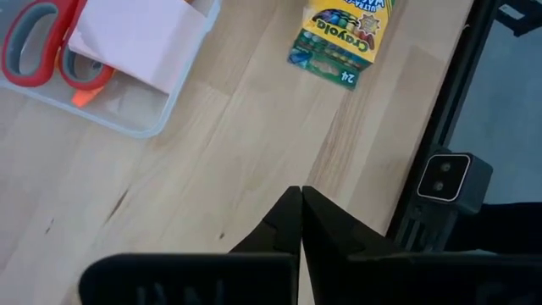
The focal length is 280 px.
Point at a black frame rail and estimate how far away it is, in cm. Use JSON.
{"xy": [440, 127], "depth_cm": 29.1}
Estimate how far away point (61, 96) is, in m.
0.22
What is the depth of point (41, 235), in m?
0.21
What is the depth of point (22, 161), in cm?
21.5
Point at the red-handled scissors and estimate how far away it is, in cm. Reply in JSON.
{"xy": [34, 42], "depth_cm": 21.8}
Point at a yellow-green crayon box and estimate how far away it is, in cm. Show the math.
Position in the image: (343, 38)
Edge pixels: (303, 19), (379, 47)
Size in pixels = sqrt((379 - 303)**2 + (47 - 19)**2) = 81 px
Real size ~ 7.4 cm
Depth = focal length * real size / size in pixels = 280 * 7.4 / 81 = 25.6 cm
